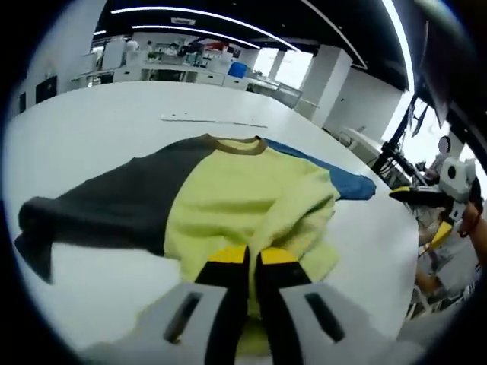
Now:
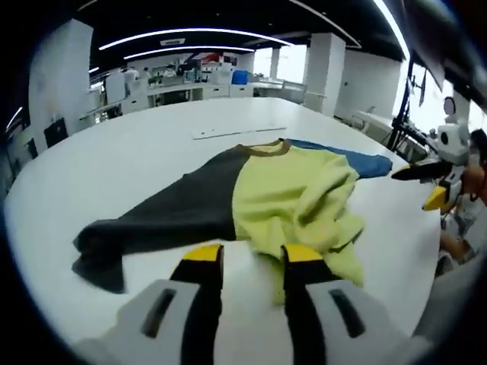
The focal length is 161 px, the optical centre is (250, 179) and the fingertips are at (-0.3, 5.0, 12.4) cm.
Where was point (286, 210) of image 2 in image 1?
[238, 230]
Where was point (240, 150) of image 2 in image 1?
[207, 140]
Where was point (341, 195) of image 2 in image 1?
[319, 222]
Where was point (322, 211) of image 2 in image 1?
[292, 240]
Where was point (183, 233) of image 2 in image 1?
[111, 232]
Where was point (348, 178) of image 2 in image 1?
[330, 199]
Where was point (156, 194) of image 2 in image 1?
[98, 176]
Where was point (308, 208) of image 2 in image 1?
[276, 233]
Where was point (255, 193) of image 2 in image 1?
[206, 198]
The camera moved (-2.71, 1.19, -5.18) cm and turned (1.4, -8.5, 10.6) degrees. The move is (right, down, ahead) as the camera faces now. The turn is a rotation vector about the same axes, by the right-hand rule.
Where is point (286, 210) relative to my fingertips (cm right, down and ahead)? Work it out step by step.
Same point in image 1: (238, 230)
Lens distortion: small
With the camera's turn undone = (238, 230) rotated by (-1.4, 8.5, -10.6) degrees = (272, 234)
Shift in y = 234 - 210 = 24 px
Pixels from centre = 234 - 179 = 55 px
Depth = (focal length · move down - pixels from centre · move ahead) / shift = (161 · 1.19 - 55 · (-5.18)) / 24 = (191.59 - (-284.9)) / 24 = 476.49 / 24 = 19.9 cm
Right of the camera ≈ 4.6 cm
Down from the camera ≈ 4.0 cm
Offset = (right, down, depth) - fingertips = (4.6, 4.0, 19.9) - (-0.3, 5.0, 12.4) = (4.9, -1.0, 7.5) cm
Between the fingers? no
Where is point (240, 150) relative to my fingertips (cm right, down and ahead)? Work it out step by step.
Same point in image 1: (207, 140)
Lens distortion: too large to triangulate
Depth by eye ≈ 33.4 cm
Right of the camera = (x - centre x) · depth / focal length = (240 - 250) · 33.4 / 161 = -2.1 cm
Down from the camera = (y - centre y) · depth / focal length = (150 - 179) · 33.4 / 161 = -6.0 cm
Offset = (right, down, depth) - fingertips = (-2.1, -6.0, 33.4) - (-0.3, 5.0, 12.4) = (-1.8, -11.0, 21.0) cm
Between the fingers? no
